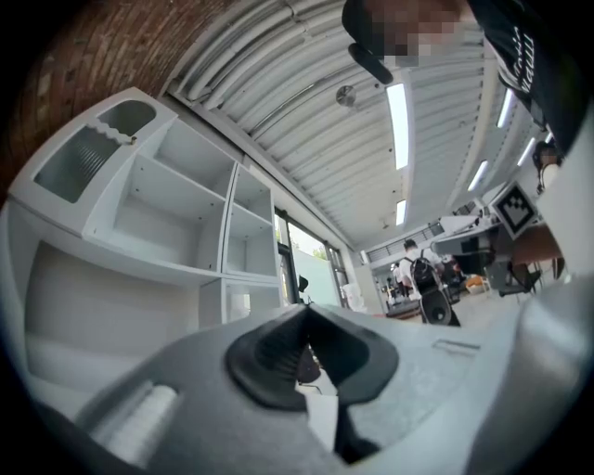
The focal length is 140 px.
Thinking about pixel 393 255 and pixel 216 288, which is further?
pixel 393 255

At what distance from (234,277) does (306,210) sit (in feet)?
6.19

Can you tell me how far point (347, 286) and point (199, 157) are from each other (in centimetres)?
247.4

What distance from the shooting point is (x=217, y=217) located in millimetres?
518

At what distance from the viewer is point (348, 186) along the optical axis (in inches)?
87.36

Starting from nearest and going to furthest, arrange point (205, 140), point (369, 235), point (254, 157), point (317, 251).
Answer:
point (205, 140), point (254, 157), point (317, 251), point (369, 235)

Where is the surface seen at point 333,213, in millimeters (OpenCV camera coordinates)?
(665, -472, 2854)

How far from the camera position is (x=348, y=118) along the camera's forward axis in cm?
126.3

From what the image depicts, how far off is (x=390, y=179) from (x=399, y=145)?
1024mm

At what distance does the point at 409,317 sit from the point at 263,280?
4.07 metres

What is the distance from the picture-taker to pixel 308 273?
6.842ft

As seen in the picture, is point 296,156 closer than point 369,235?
Yes

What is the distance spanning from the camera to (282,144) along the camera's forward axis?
58.20 inches

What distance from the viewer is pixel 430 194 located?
265.5cm

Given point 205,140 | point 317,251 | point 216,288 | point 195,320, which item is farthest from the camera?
point 317,251

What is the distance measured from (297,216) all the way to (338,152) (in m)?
1.14

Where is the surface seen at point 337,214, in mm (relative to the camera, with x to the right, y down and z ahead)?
(755, -461, 2896)

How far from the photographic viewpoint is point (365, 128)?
1.38 meters

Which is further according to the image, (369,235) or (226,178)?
(369,235)

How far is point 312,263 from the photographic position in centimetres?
232.9

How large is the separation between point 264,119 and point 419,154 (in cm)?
238.3

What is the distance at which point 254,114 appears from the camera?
3.694 ft

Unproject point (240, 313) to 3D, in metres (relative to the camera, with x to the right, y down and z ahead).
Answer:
(-0.210, 0.265, 0.427)
